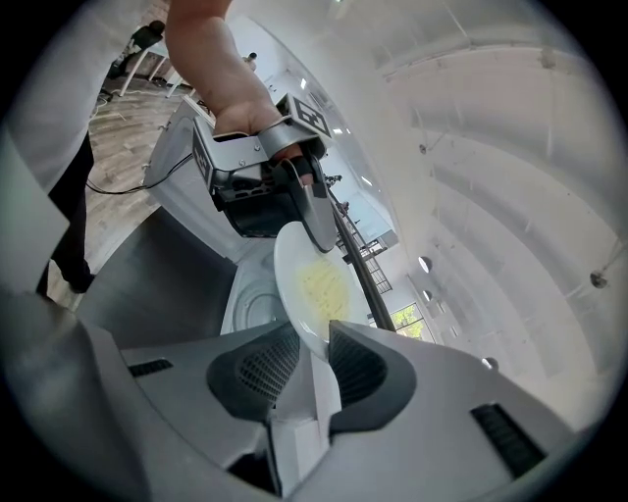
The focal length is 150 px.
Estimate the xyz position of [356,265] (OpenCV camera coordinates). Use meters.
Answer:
(0.285, 0.093, 0.918)

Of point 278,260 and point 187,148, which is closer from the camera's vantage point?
point 278,260

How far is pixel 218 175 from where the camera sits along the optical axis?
107 mm

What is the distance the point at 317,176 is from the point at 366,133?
3.96m

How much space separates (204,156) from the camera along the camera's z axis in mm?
100

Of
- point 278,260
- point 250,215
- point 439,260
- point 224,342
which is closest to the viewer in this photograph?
point 224,342

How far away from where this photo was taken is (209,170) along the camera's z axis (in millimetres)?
104

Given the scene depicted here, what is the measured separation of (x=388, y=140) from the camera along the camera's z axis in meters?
2.87

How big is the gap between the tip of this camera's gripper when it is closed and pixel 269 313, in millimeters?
299

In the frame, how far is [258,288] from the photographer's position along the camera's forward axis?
0.38 metres

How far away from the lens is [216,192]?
0.13m

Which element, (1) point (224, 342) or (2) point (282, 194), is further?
(2) point (282, 194)

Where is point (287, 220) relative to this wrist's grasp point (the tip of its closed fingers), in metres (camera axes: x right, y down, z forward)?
(-0.023, -0.089, 0.067)

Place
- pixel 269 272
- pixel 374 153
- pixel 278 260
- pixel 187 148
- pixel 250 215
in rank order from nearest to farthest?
pixel 278 260 → pixel 250 215 → pixel 187 148 → pixel 269 272 → pixel 374 153

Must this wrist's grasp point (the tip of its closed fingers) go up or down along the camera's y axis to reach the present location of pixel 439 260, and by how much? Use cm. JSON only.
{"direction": "down", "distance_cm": 32.7}

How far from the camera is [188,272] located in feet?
0.97

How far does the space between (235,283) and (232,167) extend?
317 millimetres

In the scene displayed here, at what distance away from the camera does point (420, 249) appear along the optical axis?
5233mm

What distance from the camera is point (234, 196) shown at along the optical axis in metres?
0.15

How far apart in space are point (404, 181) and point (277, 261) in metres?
4.74

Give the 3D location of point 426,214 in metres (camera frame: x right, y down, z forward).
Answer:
(3.864, -1.230, 4.211)

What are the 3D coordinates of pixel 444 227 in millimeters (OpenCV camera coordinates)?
(4366, -744, 3879)

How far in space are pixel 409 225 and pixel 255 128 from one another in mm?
5648

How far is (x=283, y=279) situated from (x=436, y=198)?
18.330 ft

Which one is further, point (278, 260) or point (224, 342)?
point (278, 260)

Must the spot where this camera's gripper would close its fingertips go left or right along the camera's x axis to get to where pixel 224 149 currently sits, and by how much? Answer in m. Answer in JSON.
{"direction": "left", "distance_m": 0.067}

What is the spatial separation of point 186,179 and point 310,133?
30.4cm
